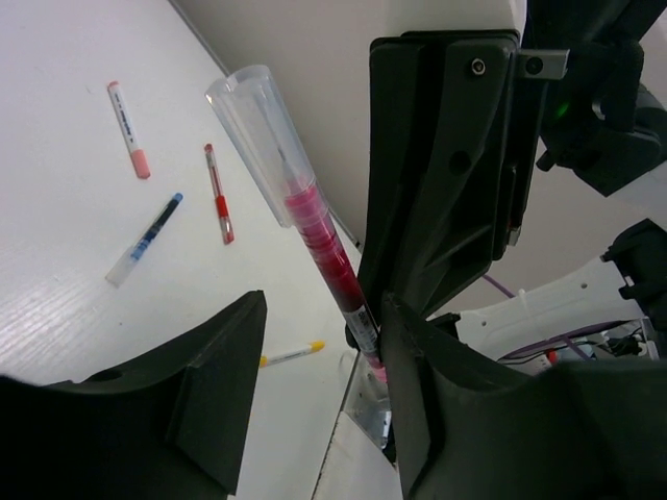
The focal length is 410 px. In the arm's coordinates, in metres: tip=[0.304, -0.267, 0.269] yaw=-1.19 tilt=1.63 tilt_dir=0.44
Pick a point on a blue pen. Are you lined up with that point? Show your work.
Blue pen: pixel (130, 257)
Where the gripper would land, going straight down: (49, 466)
Error right in the picture ~ -0.014 m (measured in the arm's xy plane; from this camera angle, the point appears right of the landing spot)
Error up in the picture ~ 0.181 m
Picture right, in the arm's axes = (cos(yaw), sin(yaw)) = (cos(-1.19), sin(-1.19)) = (0.372, -0.928)
Picture up, in the arm's axes = (-sin(yaw), cos(yaw)) = (0.928, 0.372)
Move = error right * picture right + error up * picture up = -0.014 * (0.372, -0.928) + 0.181 * (0.928, 0.372) = (0.163, 0.080) m
Target = tip + move = (0.304, -0.267) + (0.163, 0.080) = (0.467, -0.187) m
Length of the move = sqrt(0.163**2 + 0.080**2) = 0.182 m
Lined up (within 0.02 m)? 0.182 >= 0.02, so no
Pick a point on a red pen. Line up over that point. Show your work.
Red pen: pixel (223, 214)
Where the gripper would land, going straight down: (49, 466)
Error right in the picture ~ 0.062 m
Error up in the picture ~ 0.307 m
Picture right, in the arm's axes = (cos(yaw), sin(yaw)) = (cos(-1.19), sin(-1.19)) = (0.372, -0.928)
Picture up, in the arm's axes = (-sin(yaw), cos(yaw)) = (0.928, 0.372)
Move = error right * picture right + error up * picture up = 0.062 * (0.372, -0.928) + 0.307 * (0.928, 0.372) = (0.308, 0.057) m
Target = tip + move = (0.304, -0.267) + (0.308, 0.057) = (0.612, -0.210) m
Length of the move = sqrt(0.308**2 + 0.057**2) = 0.313 m
Lined up already (within 0.02 m)? 0.313 >= 0.02, so no
